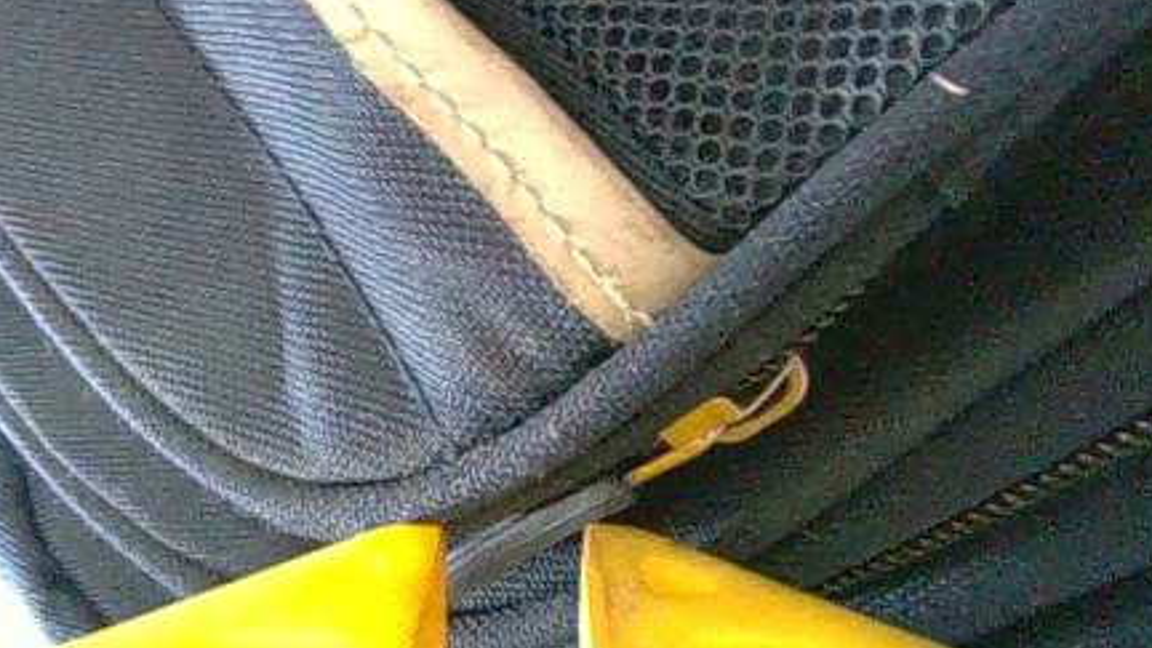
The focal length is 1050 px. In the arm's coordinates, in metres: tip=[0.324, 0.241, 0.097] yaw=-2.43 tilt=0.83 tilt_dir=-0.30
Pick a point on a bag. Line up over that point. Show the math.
Bag: at (873, 20)
Where the gripper would land: (514, 574)
Gap right in the picture ≈ 0.037 m
Gap up in the picture ≈ 0.042 m
Picture right, in the arm's axes = (cos(yaw), sin(yaw)) = (cos(-2.43), sin(-2.43)) = (-0.757, -0.653)
Picture up, in the arm's axes = (-sin(yaw), cos(yaw)) = (0.653, -0.757)
Move = gap right × picture right + gap up × picture up = 0.037 × (-0.757, -0.653) + 0.042 × (0.653, -0.757) = (-0.001, -0.056) m
Goal = tip + move = (0.324, 0.241) + (-0.001, -0.056) = (0.323, 0.185) m
Length of the move = √((-0.001)² + (-0.056)²) = 0.056 m
Already lined up (within 0.02 m)? 0.056 ≥ 0.02, so no
